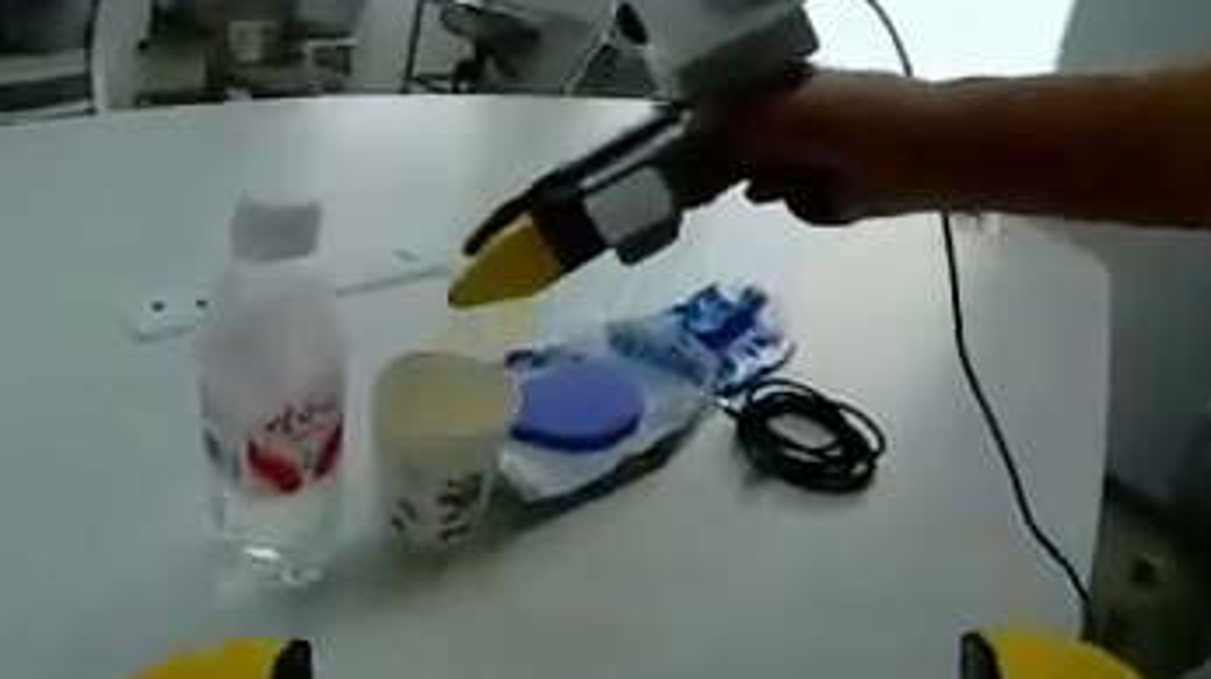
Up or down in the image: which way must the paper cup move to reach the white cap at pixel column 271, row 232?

up

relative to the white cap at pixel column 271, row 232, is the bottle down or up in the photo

down

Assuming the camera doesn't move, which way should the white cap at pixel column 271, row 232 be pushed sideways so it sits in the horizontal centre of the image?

right

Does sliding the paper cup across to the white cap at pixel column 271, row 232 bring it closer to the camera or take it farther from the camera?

closer

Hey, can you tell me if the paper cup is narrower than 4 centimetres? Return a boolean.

false

